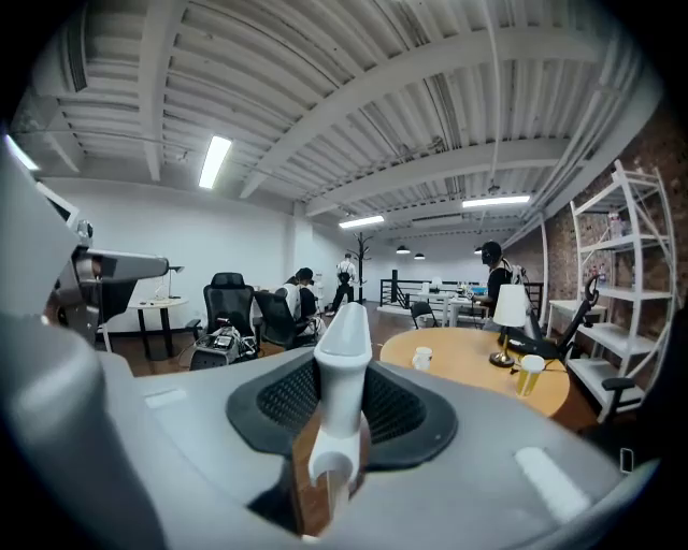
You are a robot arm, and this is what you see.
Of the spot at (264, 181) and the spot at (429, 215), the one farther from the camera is the spot at (429, 215).
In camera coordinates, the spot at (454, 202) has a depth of 3.23 m.
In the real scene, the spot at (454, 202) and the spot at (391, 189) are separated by 2.00 m, point to point.
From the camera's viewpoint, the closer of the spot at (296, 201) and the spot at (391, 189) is the spot at (391, 189).
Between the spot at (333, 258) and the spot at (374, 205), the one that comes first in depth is the spot at (374, 205).
